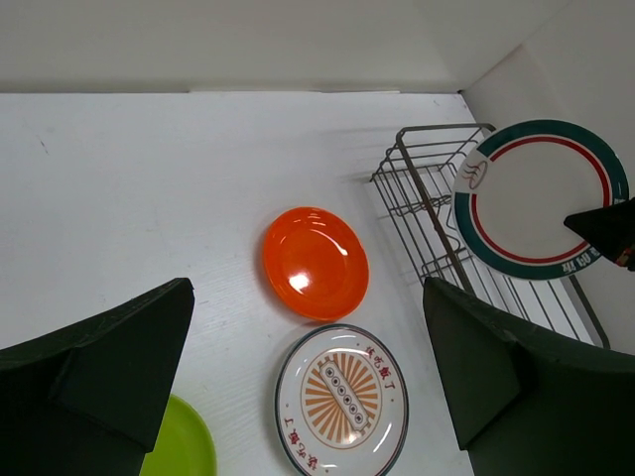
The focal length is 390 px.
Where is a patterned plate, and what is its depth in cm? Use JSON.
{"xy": [340, 389], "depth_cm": 45.8}
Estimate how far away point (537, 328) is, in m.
0.092
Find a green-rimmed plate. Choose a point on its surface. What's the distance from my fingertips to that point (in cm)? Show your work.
Where the fingertips would meet: at (305, 285), depth ≈ 14.9 cm
Green-rimmed plate: at (537, 173), depth ≈ 47.6 cm
Forward = object depth - fingertip depth = 47.6 - 14.9 = 32.7 cm
Right of the fingertips ≈ 27.4 cm
Down from the fingertips ≈ -10.4 cm
Distance = √(forward² + right² + down²) = √(32.7² + 27.4² + (-10.4)²) = 43.9 cm
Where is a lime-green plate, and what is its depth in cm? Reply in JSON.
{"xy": [184, 448], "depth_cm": 35.2}
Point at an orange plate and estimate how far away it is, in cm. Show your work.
Pixel: (316, 263)
Edge pixels: (285, 212), (346, 313)
Size in the image = √((346 - 285)² + (313 - 212)²) = 118 px
Real size ≈ 14.9 cm
Depth = focal length · real size / size in the image = 390 · 14.9 / 118 = 49.2 cm
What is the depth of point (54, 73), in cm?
40.4
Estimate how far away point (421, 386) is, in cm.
51.8
